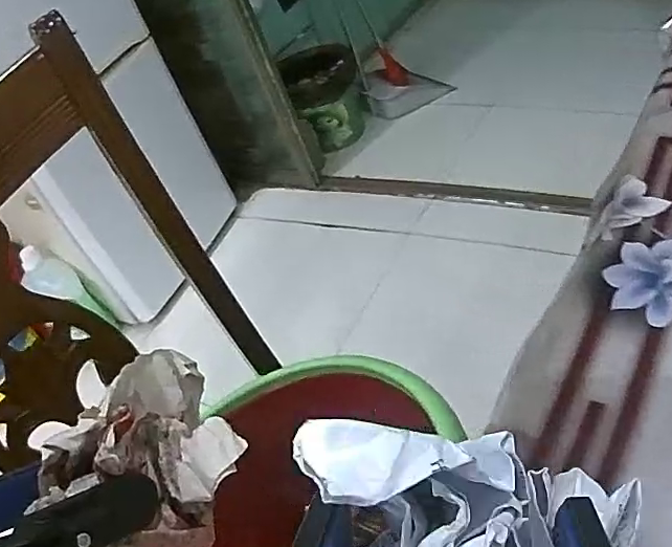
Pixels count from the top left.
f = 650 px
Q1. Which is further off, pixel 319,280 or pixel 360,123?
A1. Pixel 360,123.

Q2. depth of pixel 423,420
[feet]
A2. 1.3ft.

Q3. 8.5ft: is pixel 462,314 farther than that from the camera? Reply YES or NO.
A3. NO.

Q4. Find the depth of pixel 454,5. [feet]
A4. 8.3ft.

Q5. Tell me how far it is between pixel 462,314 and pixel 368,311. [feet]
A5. 0.7ft.

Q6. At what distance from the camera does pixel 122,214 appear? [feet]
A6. 5.2ft.

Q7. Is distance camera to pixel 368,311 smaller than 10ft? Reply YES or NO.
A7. YES.

